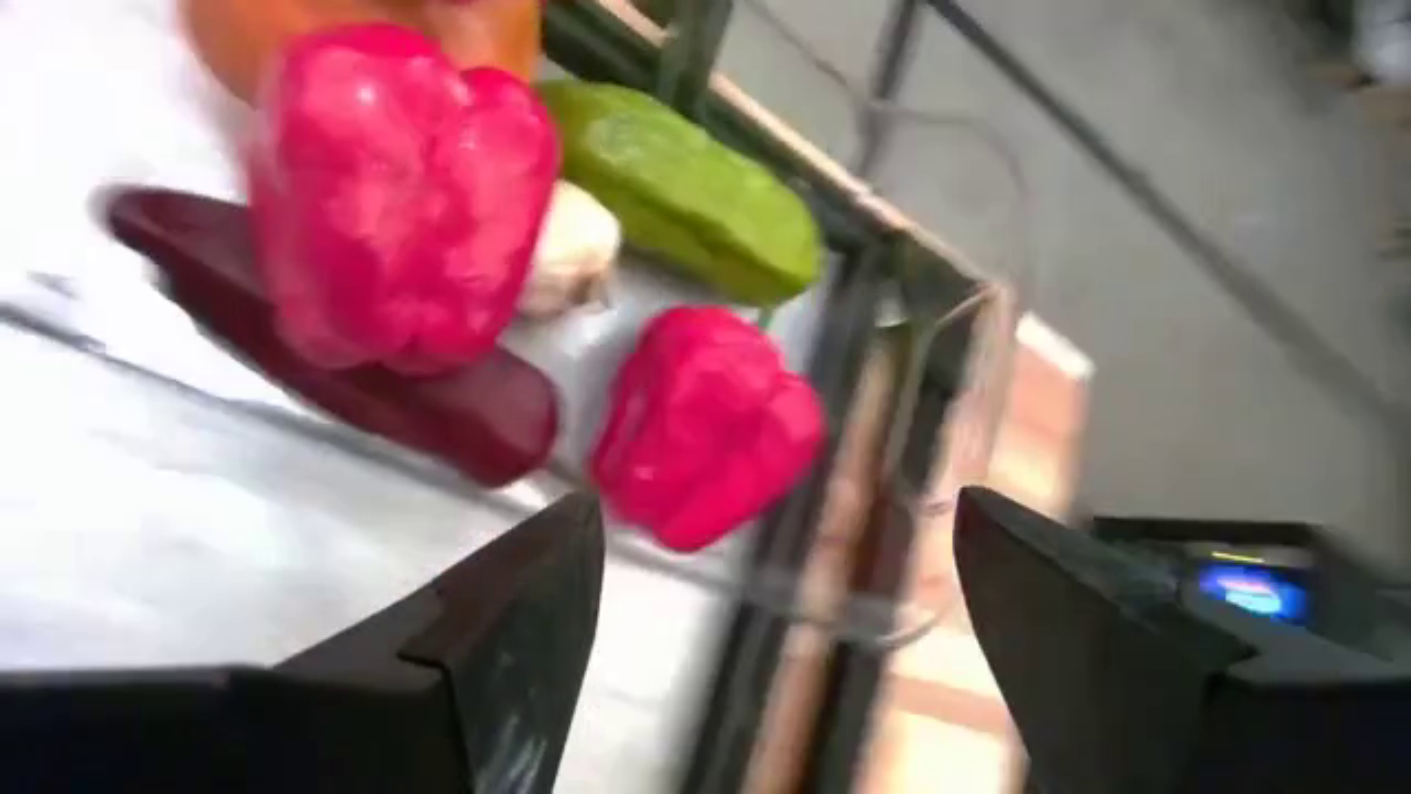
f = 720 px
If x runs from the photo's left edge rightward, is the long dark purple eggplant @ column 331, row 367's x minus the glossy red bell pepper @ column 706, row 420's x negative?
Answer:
yes
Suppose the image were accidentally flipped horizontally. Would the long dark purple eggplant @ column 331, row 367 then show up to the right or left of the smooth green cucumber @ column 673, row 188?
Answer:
right
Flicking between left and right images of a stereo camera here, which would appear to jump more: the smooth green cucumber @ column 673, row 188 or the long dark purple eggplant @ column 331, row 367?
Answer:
the long dark purple eggplant
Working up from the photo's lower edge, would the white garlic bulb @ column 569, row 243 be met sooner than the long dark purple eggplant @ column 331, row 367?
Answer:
no
